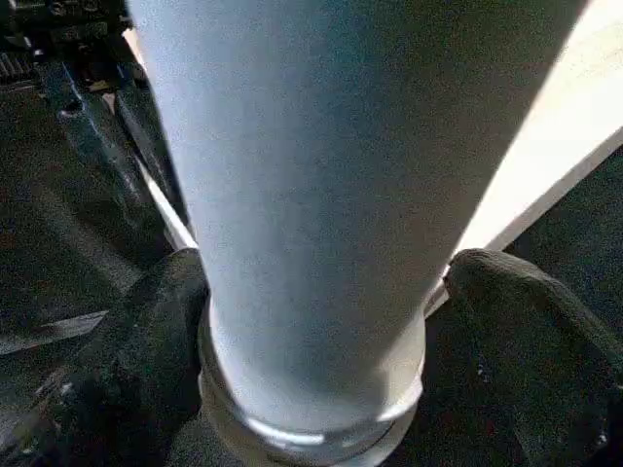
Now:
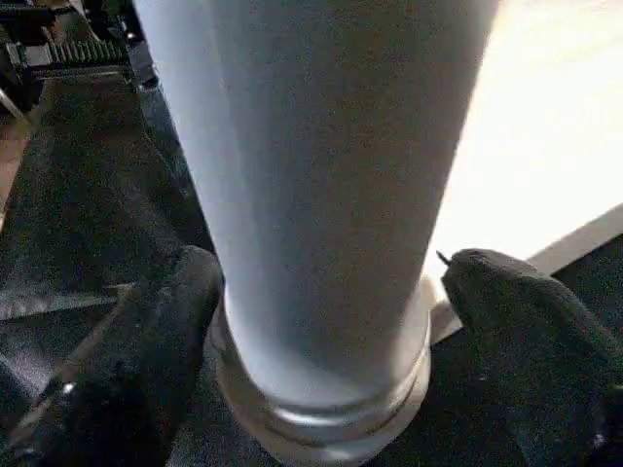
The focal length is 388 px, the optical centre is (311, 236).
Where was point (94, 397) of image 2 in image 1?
on the gripper
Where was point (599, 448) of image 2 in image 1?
on the gripper
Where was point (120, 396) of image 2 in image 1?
on the gripper
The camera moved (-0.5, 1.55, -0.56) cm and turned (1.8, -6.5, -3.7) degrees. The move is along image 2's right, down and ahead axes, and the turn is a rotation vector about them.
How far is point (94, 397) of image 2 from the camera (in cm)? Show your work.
Same point in image 1: it moves with the camera, so can't triangulate
Depth: about 5.6 cm
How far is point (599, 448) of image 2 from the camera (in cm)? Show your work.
Same point in image 1: it moves with the camera, so can't triangulate
Depth: about 5.9 cm
